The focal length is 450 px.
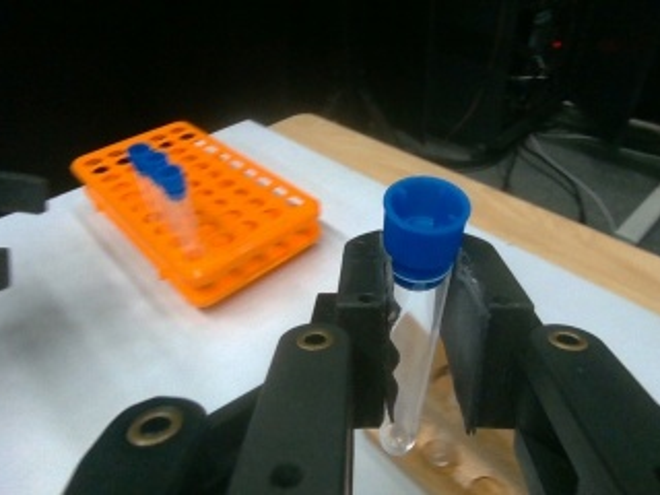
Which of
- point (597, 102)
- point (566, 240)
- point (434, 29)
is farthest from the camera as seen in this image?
point (597, 102)

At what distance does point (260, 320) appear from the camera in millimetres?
343

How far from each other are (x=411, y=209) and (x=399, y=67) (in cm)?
158.4

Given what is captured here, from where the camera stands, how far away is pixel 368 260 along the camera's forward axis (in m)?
0.083

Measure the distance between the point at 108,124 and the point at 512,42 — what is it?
1.163 meters

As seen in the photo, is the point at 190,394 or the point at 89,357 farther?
the point at 89,357

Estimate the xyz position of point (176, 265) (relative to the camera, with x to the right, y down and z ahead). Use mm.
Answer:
(-108, 12, 328)

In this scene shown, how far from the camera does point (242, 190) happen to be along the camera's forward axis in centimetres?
40.0

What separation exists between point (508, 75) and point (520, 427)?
166.8cm

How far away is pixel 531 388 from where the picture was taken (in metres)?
0.067

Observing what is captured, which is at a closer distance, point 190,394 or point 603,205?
point 190,394

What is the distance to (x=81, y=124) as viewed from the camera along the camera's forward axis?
1.020 m

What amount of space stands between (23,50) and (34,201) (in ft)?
2.544

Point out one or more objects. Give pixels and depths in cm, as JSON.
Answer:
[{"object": "blue-capped tube", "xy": [415, 310], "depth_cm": 8.4}]

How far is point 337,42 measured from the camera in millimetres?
1525

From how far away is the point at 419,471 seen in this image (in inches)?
9.16

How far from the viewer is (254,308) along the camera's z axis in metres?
0.354

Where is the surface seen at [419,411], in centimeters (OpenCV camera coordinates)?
(2.4, 4.4, 11.8)
